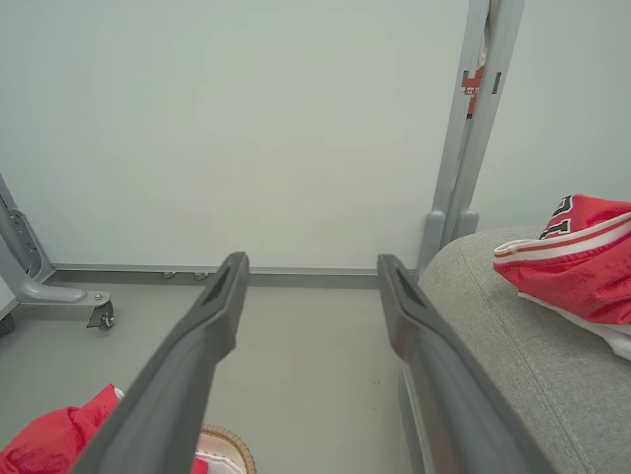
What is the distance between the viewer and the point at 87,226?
0.770m

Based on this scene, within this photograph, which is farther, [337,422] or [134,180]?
[134,180]

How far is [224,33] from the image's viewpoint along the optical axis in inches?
22.38

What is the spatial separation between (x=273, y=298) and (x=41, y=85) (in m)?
0.668

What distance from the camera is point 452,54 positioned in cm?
57.4

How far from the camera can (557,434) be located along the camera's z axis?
214mm

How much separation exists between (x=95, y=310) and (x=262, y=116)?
0.588 m

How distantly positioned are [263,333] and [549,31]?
0.781 metres

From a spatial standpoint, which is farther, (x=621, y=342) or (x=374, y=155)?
(x=374, y=155)

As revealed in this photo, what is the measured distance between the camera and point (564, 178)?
671mm

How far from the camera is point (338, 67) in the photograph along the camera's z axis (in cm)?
59.0

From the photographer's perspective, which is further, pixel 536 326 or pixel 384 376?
pixel 384 376

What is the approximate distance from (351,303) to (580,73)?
631mm

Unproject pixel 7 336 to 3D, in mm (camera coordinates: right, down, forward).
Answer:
(-754, 240, 714)

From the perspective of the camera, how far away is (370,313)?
30.76 inches

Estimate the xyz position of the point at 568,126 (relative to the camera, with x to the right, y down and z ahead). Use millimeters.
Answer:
(478, -208, 621)

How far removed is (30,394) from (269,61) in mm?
798

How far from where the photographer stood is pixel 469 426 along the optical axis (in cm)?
5.6

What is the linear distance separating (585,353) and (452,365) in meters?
0.264

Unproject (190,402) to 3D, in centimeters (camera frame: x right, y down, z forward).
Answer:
(-2.7, 3.6, 6.6)

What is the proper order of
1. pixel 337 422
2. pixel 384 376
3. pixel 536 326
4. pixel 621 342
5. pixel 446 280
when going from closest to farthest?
pixel 621 342, pixel 536 326, pixel 446 280, pixel 337 422, pixel 384 376

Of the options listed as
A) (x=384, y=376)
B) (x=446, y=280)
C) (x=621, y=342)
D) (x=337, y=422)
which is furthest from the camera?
(x=384, y=376)

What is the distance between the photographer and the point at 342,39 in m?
0.568
